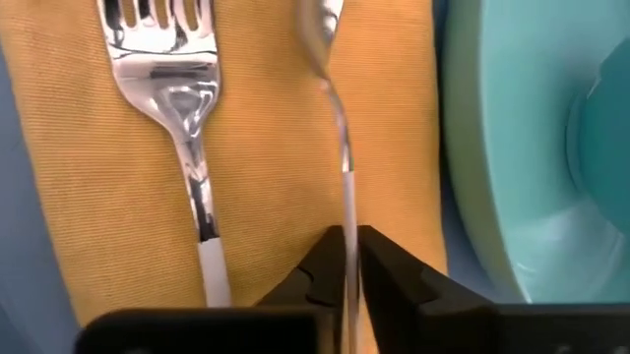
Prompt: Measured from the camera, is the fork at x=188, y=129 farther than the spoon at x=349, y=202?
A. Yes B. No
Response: B

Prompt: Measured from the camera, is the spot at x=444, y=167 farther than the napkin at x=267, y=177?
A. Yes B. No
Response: A

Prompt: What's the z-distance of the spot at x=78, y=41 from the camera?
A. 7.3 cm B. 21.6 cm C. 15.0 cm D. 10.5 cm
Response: A

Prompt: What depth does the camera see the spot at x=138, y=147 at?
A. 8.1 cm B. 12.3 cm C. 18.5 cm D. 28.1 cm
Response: A

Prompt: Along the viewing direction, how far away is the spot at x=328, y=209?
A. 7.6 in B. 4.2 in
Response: B

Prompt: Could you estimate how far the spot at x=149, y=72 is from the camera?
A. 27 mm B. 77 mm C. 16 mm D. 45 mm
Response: B

